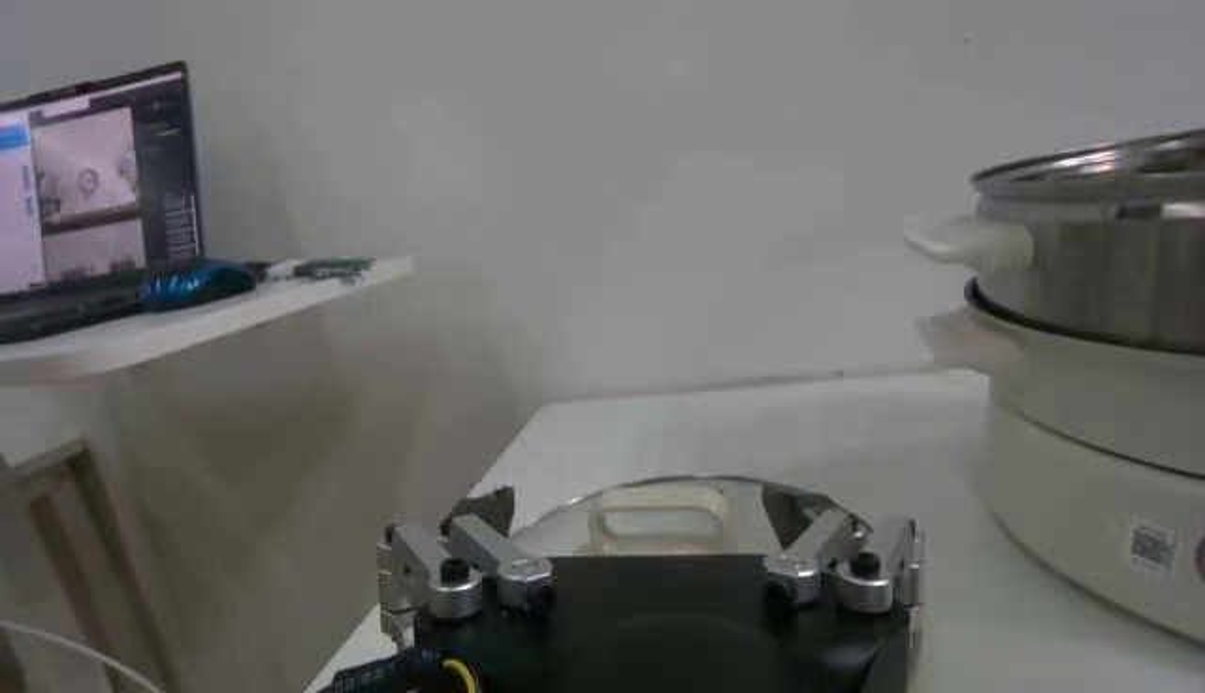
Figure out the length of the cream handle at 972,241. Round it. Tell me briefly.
7 cm or so.

